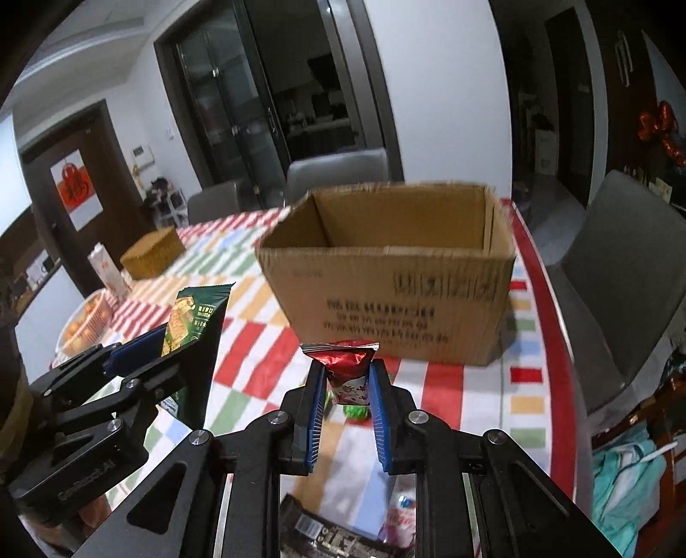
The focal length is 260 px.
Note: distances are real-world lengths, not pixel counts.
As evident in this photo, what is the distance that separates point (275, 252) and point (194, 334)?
0.125m

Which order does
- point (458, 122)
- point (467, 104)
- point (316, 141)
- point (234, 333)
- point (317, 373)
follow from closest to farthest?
point (317, 373) < point (234, 333) < point (467, 104) < point (458, 122) < point (316, 141)

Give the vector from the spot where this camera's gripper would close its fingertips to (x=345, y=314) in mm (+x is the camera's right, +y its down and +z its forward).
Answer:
(-3, -18, 132)

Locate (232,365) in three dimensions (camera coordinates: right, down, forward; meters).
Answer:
(-0.165, 0.099, 0.345)

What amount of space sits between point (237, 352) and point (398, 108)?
1297 millimetres

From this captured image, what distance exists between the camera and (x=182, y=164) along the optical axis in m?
1.685

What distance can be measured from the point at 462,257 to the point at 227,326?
0.378 meters

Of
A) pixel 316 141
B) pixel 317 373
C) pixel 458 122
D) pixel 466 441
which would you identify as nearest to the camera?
pixel 466 441

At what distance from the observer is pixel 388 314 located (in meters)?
0.240

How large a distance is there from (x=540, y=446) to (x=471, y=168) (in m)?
1.348

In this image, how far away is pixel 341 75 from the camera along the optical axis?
1.190 metres

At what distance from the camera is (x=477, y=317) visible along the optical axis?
205 millimetres

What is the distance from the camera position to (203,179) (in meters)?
1.772

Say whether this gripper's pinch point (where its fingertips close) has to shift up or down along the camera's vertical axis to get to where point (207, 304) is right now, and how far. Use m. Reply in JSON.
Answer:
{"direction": "up", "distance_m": 0.032}

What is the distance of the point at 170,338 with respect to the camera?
0.134 meters

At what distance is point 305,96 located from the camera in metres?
3.004

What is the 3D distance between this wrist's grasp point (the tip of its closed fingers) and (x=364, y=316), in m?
0.127

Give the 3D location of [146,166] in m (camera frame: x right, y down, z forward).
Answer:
(-1.835, -1.182, 1.681)

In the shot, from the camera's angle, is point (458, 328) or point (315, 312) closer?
point (458, 328)

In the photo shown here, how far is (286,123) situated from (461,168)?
10.515 feet

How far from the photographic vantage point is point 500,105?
2.801ft

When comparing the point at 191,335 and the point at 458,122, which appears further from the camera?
the point at 458,122

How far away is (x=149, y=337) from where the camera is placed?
5.13 inches

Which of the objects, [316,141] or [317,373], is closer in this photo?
[317,373]

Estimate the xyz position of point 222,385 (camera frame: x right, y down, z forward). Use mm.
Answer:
(-171, 123, 320)

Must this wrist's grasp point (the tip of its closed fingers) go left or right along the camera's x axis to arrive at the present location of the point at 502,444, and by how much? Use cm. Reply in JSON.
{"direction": "right", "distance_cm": 4.5}

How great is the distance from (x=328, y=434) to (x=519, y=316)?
274mm
